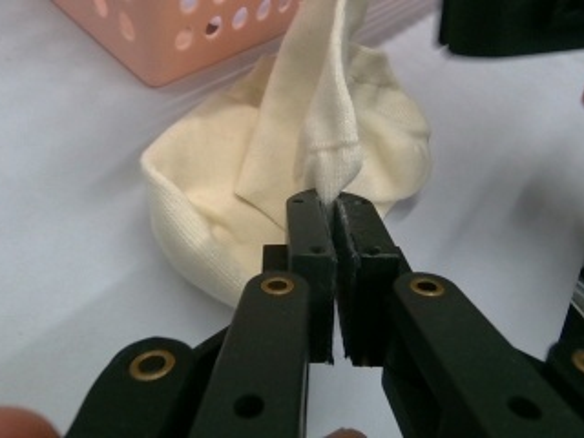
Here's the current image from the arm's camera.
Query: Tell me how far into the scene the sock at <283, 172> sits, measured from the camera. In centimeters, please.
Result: 13.4 cm
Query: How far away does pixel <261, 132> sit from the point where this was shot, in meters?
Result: 0.138 m
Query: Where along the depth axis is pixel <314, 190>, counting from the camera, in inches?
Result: 4.3 in
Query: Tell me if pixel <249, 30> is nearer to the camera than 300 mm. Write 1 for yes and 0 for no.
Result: 1
